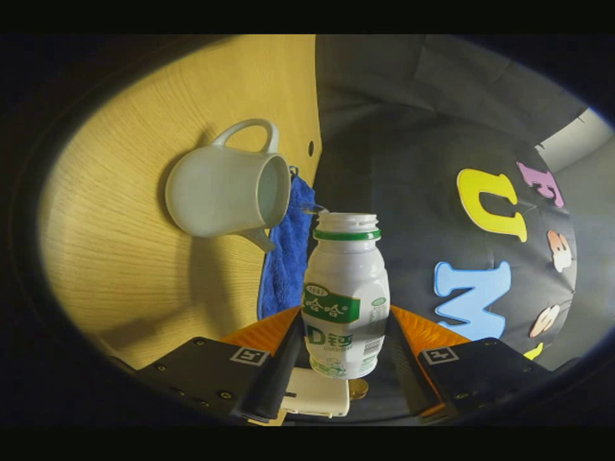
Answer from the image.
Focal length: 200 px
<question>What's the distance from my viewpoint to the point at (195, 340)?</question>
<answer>About 2.8 inches.</answer>
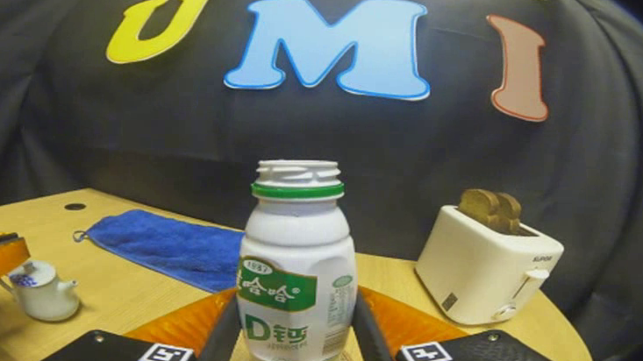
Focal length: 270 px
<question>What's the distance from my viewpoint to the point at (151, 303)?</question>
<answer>About 9.2 inches.</answer>
